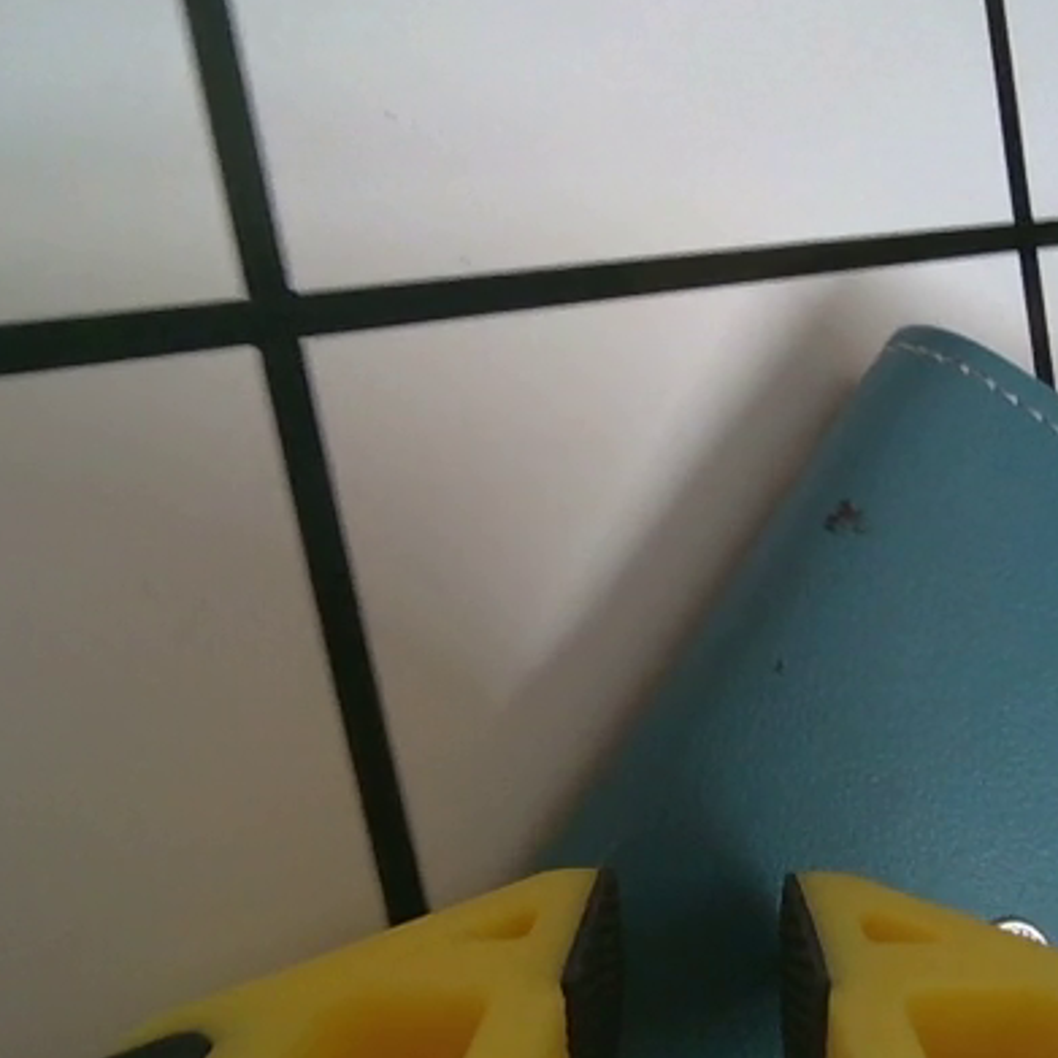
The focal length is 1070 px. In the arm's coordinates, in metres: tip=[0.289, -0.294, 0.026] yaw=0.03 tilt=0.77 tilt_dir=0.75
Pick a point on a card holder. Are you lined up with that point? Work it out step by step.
Card holder: pixel (1040, 661)
Spot straight below the gripper: (666, 905)
Gap right in the picture ≈ 0.037 m
Gap up in the picture ≈ 0.021 m
Picture right, in the arm's axes = (cos(yaw), sin(yaw)) = (cos(0.03), sin(0.03)) = (1.000, 0.030)
Picture up, in the arm's axes = (-sin(yaw), cos(yaw)) = (-0.030, 1.000)
Move = gap right × picture right + gap up × picture up = 0.037 × (1.000, 0.030) + 0.021 × (-0.030, 1.000) = (0.036, 0.022) m
New position = tip + move = (0.289, -0.294) + (0.036, 0.022) = (0.325, -0.272) m
Length of the move = √(0.036² + 0.022²) = 0.042 m
Lined up (within 0.02 m)? 0.042 ≥ 0.02, so no
